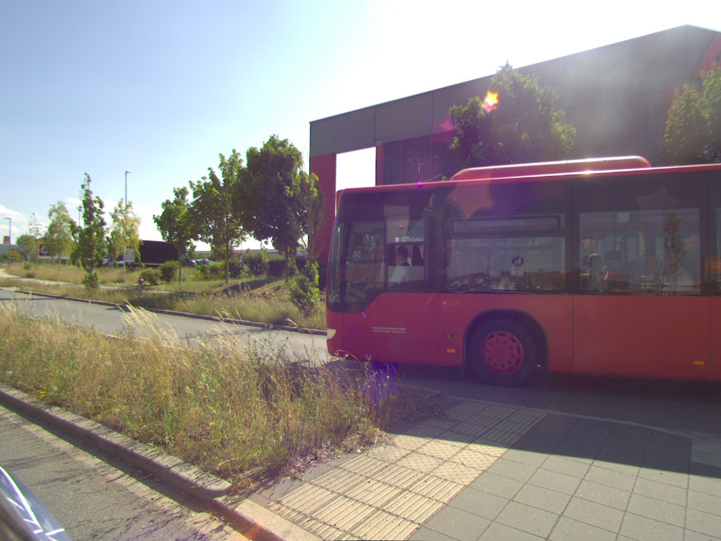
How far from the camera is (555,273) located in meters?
5.75

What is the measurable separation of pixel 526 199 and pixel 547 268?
944mm

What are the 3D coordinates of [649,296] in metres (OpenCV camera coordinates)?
(3.50, 0.31, 5.34)

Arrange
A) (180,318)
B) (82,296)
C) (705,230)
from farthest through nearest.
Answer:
(82,296), (180,318), (705,230)

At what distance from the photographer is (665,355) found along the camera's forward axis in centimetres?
520

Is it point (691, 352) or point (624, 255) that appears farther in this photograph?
point (624, 255)

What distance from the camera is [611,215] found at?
7233mm

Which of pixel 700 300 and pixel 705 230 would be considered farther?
pixel 705 230

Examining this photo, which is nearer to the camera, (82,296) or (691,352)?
(691,352)

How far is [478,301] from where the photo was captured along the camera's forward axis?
5.97 metres

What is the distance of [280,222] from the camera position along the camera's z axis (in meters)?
24.7

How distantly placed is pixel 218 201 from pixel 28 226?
129 feet

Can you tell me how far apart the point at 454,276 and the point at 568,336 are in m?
1.60

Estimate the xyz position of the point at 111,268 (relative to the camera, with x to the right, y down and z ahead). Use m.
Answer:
(-31.04, -0.32, 57.22)

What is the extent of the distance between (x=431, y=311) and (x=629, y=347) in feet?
8.03

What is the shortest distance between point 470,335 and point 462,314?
29 cm

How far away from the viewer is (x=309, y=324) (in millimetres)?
12935

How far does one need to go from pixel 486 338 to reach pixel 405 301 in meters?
1.19

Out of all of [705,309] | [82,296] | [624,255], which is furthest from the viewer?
[82,296]

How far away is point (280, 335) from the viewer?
12104 millimetres

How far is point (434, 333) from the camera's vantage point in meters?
6.14

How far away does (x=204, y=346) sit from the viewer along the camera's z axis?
9.54 m

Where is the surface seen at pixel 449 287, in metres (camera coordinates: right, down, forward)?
(1.21, 0.23, 6.11)
